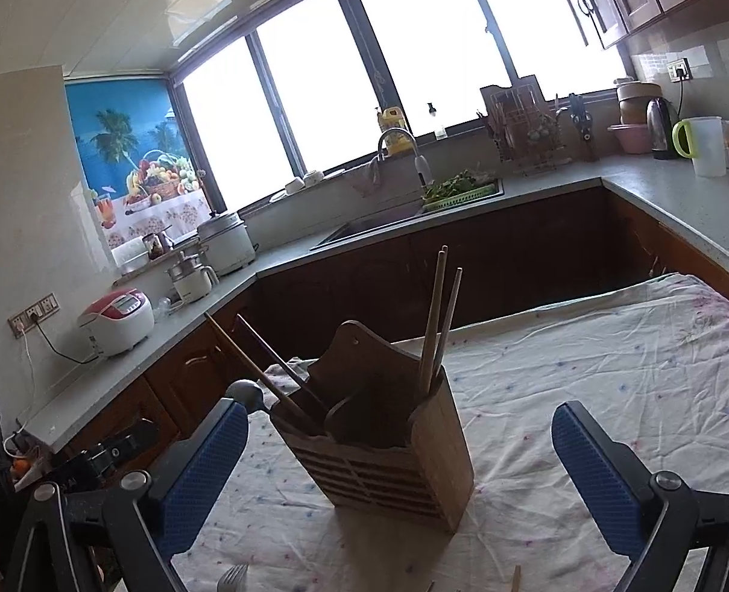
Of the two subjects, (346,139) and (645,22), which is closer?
(645,22)

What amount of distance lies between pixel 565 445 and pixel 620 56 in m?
2.10

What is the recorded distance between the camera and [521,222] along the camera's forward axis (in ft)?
3.78

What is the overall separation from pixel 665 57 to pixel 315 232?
1.97 m

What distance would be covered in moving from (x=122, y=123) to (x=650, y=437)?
2.52 m

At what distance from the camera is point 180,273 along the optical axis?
1.52m

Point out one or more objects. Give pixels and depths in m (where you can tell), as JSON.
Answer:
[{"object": "sink", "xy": [377, 225]}, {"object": "cloth-covered table", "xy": [631, 375], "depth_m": 0.334}, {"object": "wooden utensil holder", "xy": [389, 460], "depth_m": 0.253}, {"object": "rice cooker", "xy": [118, 318], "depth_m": 1.125}]

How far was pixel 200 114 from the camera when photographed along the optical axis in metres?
2.18

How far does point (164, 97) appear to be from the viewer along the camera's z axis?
2006 mm

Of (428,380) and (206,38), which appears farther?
(206,38)

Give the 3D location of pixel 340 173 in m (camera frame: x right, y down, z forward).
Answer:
(-0.129, -0.637, 1.865)

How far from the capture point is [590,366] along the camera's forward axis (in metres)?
0.38

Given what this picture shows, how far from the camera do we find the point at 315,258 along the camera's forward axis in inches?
57.88

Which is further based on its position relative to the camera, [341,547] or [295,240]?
[295,240]

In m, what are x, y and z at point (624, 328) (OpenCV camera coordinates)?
(0.346, 0.044, 0.409)

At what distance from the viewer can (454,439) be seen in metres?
0.28

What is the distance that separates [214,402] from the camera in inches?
49.29

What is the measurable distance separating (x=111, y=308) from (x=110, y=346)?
0.15 metres
